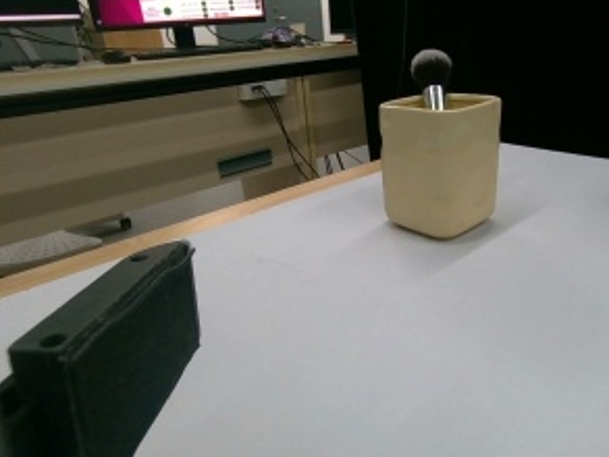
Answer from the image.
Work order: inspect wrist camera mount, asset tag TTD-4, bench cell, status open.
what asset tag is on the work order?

TTD-4

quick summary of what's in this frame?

A cream square cup with a brush in it stands on a pale tabletop, with a black gripper finger in the foreground and a desk with monitors behind.

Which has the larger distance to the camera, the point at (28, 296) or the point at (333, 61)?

The point at (333, 61), by depth.

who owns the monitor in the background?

Can't tell ownership from the photo.

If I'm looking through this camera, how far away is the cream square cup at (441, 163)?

The camera is 34.1 cm from the cream square cup at (441, 163).

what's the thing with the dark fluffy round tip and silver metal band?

a makeup brush

